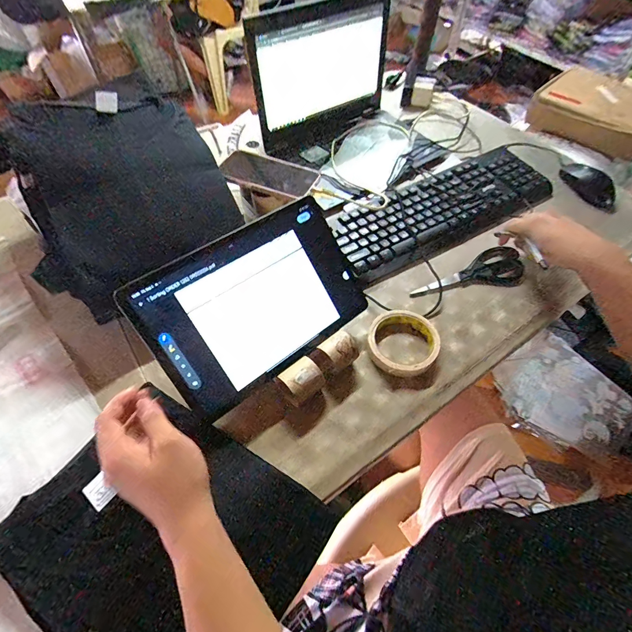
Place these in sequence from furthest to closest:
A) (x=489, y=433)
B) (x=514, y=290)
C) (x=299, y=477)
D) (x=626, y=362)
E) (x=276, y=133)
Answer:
(x=626, y=362)
(x=276, y=133)
(x=489, y=433)
(x=514, y=290)
(x=299, y=477)

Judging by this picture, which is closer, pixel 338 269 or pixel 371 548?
pixel 338 269

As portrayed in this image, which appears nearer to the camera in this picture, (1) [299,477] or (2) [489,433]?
(1) [299,477]

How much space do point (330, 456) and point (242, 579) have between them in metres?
0.139

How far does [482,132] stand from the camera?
0.863 metres

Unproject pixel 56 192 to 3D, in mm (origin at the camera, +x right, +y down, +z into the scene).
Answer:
(-328, -156, 432)

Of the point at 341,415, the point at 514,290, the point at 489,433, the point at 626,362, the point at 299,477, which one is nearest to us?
the point at 299,477

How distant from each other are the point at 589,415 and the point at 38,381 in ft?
4.835

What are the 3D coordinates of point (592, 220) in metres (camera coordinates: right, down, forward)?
(0.529, -0.182, 0.653)

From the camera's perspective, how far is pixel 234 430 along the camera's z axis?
38.3cm

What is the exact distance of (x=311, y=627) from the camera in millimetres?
445

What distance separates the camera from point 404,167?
684mm

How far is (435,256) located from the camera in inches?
22.02

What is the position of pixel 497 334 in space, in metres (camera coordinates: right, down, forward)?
(0.254, 0.026, 0.478)

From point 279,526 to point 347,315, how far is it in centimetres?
35.8

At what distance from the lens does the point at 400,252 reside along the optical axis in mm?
549

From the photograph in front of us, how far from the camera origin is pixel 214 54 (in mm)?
2295

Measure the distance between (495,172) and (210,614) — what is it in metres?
0.759

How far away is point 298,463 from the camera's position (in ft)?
1.226

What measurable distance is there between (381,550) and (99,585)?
0.445 meters

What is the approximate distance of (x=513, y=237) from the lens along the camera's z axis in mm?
533

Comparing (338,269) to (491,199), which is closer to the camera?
(338,269)

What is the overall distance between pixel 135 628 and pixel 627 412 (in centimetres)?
144.6
